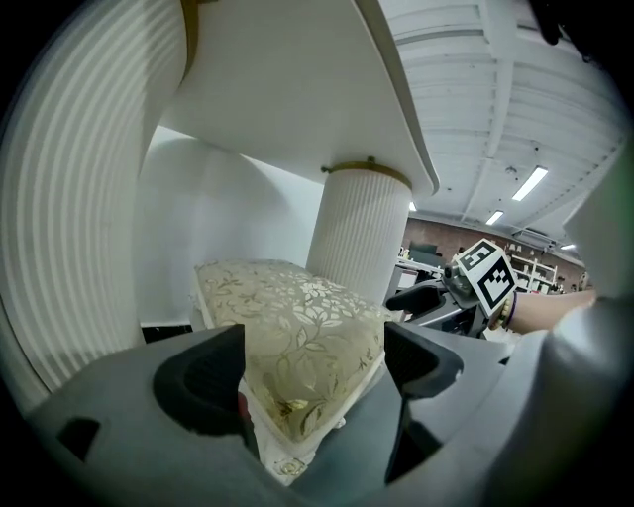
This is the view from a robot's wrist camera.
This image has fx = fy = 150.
Seen from the camera, of pixel [232, 210] and pixel [406, 192] the further one is pixel [232, 210].
Pixel [402, 182] has a depth from the camera of 34 centimeters.
Pixel [409, 305] and pixel [272, 197] sit about 59 centimeters from each other.
The camera is separated from pixel [272, 197] by 59 centimeters.
From the look of it, pixel [409, 308] is 25 centimeters from the camera.
The straight-line distance between pixel [319, 185] and pixel [409, 308] is 69 centimeters.
Measured from the camera, pixel [319, 185] is 74 centimeters away.
Seen from the camera, pixel [409, 305] lies at a depth of 25 centimeters.
